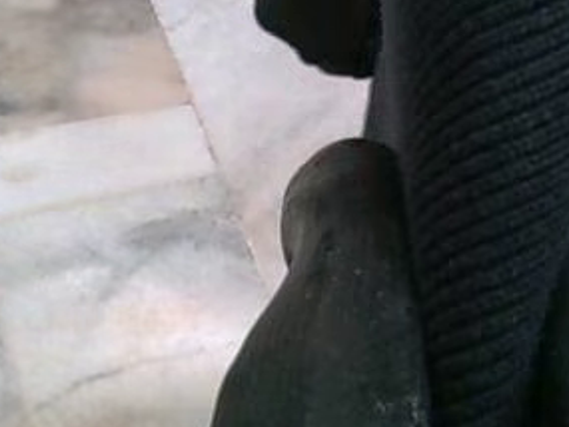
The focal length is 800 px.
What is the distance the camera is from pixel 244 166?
3.254 ft

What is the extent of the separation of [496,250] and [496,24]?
0.017 meters

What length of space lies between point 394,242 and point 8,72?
1.095 meters

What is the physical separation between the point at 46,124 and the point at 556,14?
3.390 feet

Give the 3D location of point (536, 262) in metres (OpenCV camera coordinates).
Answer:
(0.019, 0.004, 0.060)

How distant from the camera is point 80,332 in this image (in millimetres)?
904

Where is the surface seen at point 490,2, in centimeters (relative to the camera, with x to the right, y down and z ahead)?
(1.5, -1.6, 5.8)

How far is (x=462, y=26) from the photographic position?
0.060 m

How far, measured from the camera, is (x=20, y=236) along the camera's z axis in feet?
3.164

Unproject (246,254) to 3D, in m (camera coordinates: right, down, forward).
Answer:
(-0.041, 0.045, 0.936)

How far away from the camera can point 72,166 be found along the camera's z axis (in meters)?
1.005

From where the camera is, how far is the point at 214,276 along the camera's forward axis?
92.6 centimetres

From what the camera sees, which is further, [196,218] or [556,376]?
[196,218]

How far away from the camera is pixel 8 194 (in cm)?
99.2

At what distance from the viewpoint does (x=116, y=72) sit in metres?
1.073

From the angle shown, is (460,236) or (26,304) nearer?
(460,236)

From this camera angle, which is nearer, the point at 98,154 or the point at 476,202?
the point at 476,202

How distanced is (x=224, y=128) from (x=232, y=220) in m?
0.131

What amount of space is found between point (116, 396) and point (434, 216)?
2.781 ft

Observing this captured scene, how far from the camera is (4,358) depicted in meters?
0.897

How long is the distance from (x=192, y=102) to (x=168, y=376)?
0.354m
